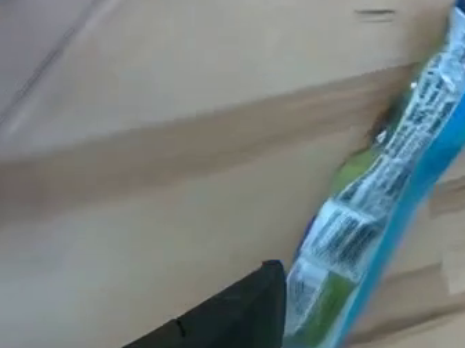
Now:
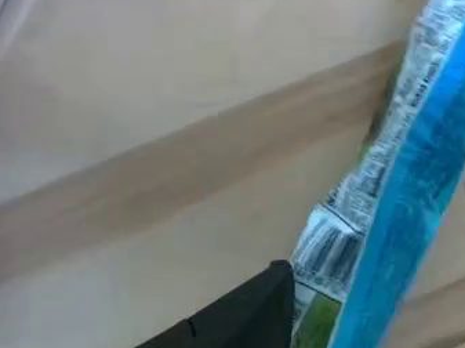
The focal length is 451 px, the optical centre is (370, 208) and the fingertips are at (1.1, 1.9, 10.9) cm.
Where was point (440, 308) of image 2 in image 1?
[398, 292]
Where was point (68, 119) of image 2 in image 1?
[121, 89]
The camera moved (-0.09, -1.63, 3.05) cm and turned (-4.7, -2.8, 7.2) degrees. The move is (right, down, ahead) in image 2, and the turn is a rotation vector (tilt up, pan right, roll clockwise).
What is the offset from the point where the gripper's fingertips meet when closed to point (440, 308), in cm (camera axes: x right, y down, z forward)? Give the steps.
Match in image 1: (398, 292)
Lens distortion: small
Without the rotation = (398, 292) rotated by (4.7, 2.8, -7.2) degrees = (428, 249)
Disparity in y = 249 - 308 = -59 px
Pixels from centre = 249 - 208 = 41 px
Depth = (focal length * move down - pixels from centre * move ahead) / disparity = (451 * (-1.63) - 41 * 3.05) / (-59) = (-735.13 - 125.05) / (-59) = -860.18 / (-59) = 14.6 cm
Right of the camera = (x - centre x) * depth / focal length = (440 - 370) * 14.6 / 451 = 2.3 cm
Down from the camera = (y - centre y) * depth / focal length = (308 - 208) * 14.6 / 451 = 3.2 cm
From the fingertips = (right, down, depth) - fingertips = (2.3, 3.2, 14.6) - (1.1, 1.9, 10.9) = (1.2, 1.3, 3.7) cm
Between the fingers? no
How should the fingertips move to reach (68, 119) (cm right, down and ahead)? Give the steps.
Match in image 1: (121, 89)
Lens distortion: small
Without the rotation = (121, 89) rotated by (4.7, 2.8, -7.2) degrees = (129, 83)
Disparity in x = 129 - 68 = 61 px
Pixels from centre = 129 - 370 = -241 px
Depth = (focal length * move right - pixels from centre * move ahead) / disparity = (451 * (-0.09) - (-241) * 3.05) / 61 = (-40.59 - (-735.05)) / 61 = 694.46 / 61 = 11.4 cm
Right of the camera = (x - centre x) * depth / focal length = (68 - 370) * 11.4 / 451 = -7.6 cm
Down from the camera = (y - centre y) * depth / focal length = (119 - 208) * 11.4 / 451 = -2.2 cm
From the fingertips = (right, down, depth) - fingertips = (-7.6, -2.2, 11.4) - (1.1, 1.9, 10.9) = (-8.7, -4.1, 0.5) cm
Between the fingers? no
